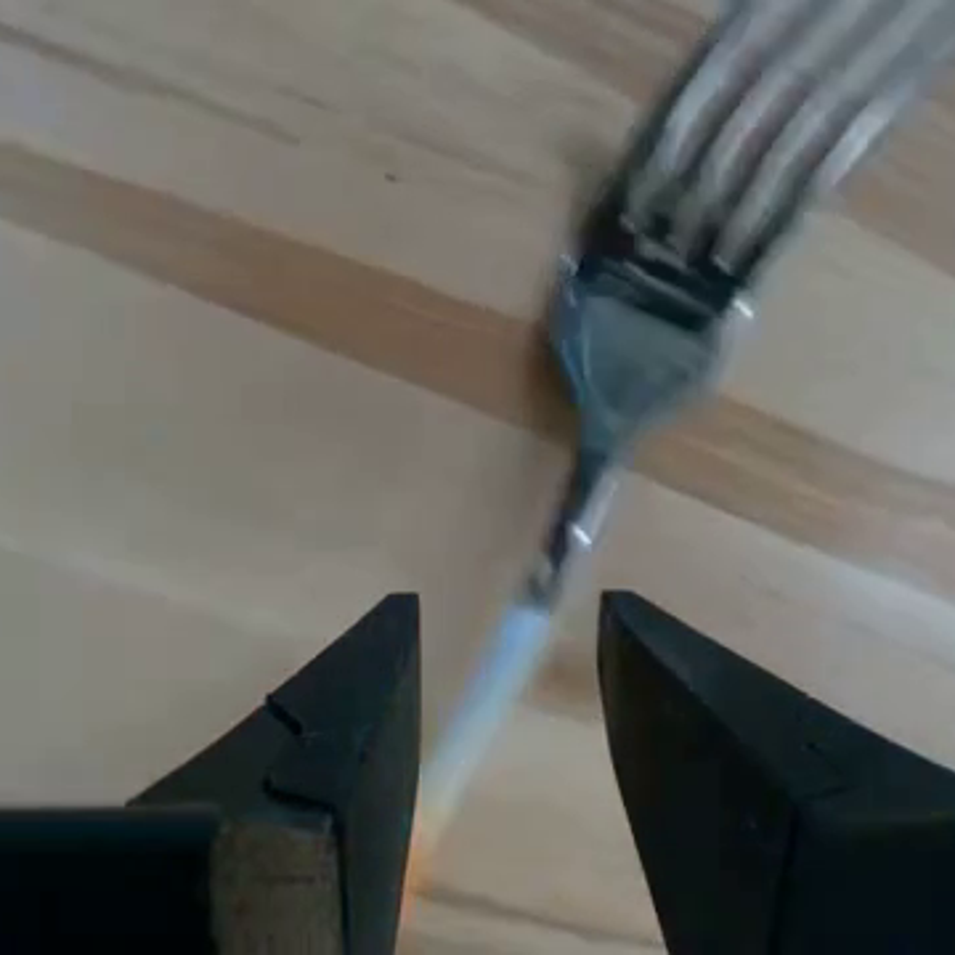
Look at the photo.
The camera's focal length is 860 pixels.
(1) For alignment with the fork, how should the TCP move across and up or down in its own frame (centimeters)?
Solution: Right: 3.6 cm; up: 6.5 cm
(2) What advance is still needed to bring the fingertips level with the fork (centimeters)?
Solution: 2.2 cm
